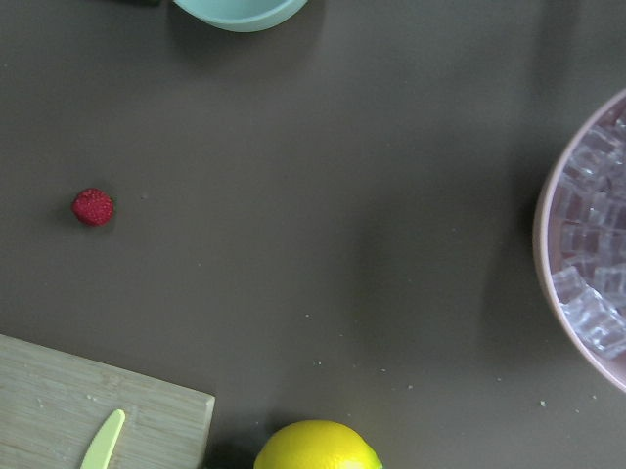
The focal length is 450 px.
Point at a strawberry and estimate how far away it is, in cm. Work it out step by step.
Pixel: (92, 205)
Endpoints: (76, 198), (111, 216)
Size in the image = sqrt((111 - 76)^2 + (216 - 198)^2) = 39 px
Actual size ≈ 3.1 cm
Depth = focal length * actual size / size in the image = 450 * 3.1 / 39 = 35.8 cm
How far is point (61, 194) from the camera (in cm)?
40.0
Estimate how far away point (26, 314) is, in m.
0.40
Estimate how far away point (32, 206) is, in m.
0.40
